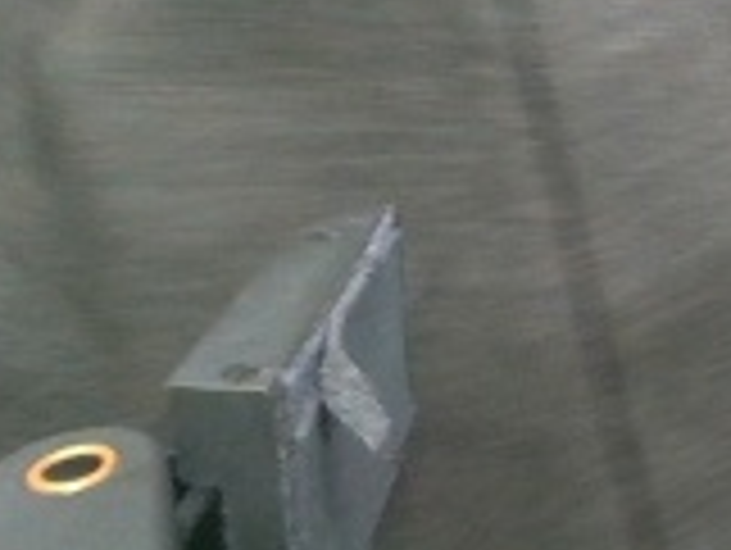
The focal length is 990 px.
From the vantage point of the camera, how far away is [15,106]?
0.477ft

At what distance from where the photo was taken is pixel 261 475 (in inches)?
2.99

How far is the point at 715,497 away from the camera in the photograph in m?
0.116

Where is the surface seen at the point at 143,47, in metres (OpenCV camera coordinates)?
(-0.030, -0.032, 0.147)

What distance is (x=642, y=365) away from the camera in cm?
12.3

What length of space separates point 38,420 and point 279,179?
0.041m

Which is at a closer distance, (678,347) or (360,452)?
(360,452)

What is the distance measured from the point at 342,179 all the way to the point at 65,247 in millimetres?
35

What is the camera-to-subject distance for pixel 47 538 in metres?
0.068

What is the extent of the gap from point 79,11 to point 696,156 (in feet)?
0.301

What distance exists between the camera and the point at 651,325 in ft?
0.411

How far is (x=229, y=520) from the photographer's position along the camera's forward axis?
3.06 inches

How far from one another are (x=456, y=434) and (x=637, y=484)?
0.077 feet

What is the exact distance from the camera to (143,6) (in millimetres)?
151

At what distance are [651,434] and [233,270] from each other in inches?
2.23

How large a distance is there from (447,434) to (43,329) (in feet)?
0.165

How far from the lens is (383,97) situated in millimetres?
143

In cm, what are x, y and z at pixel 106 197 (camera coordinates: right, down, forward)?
(-3.2, -1.0, 13.5)

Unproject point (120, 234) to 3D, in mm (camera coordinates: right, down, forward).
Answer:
(-30, -5, 133)
